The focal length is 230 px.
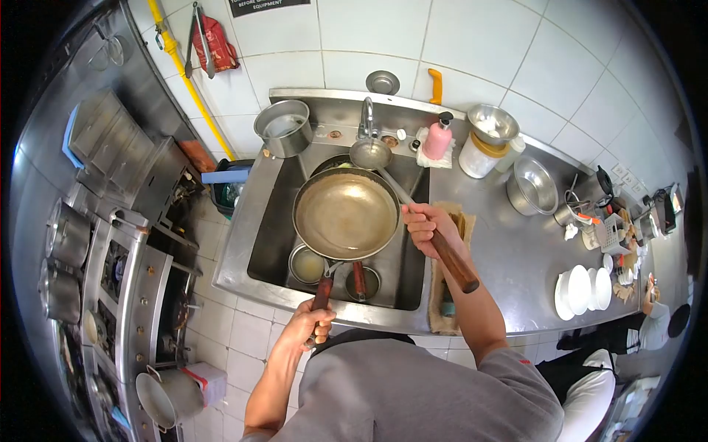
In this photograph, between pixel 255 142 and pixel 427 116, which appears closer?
pixel 427 116

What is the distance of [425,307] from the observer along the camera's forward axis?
577mm

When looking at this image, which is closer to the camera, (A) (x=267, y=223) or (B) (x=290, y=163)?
(A) (x=267, y=223)

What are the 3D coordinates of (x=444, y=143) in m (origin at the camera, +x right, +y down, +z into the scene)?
(0.291, -0.263, 0.683)

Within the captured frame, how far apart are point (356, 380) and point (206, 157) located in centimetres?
147.2

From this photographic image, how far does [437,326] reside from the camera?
1.771 feet

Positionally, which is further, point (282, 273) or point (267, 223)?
point (282, 273)

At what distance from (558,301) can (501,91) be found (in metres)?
0.76

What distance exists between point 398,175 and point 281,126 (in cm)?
51.8

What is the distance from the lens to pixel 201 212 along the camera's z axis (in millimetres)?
1548

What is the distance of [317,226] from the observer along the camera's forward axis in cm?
64.1

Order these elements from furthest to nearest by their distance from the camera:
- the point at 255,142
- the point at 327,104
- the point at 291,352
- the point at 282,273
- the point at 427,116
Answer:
the point at 255,142
the point at 282,273
the point at 327,104
the point at 427,116
the point at 291,352

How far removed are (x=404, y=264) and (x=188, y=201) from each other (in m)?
1.76

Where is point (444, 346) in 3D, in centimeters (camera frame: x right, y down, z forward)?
(60.7, 85.3, 131.3)

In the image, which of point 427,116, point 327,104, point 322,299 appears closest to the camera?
point 322,299

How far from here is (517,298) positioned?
22.55 inches

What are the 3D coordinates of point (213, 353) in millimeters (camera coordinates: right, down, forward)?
(-995, 912, 1141)

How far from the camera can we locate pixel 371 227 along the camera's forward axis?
0.64 meters

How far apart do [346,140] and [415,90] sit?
1.047 ft

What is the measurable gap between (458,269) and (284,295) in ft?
1.50

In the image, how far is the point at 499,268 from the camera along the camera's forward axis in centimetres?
61.2

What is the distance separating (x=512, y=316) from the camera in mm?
547

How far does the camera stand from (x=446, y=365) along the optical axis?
29.5cm
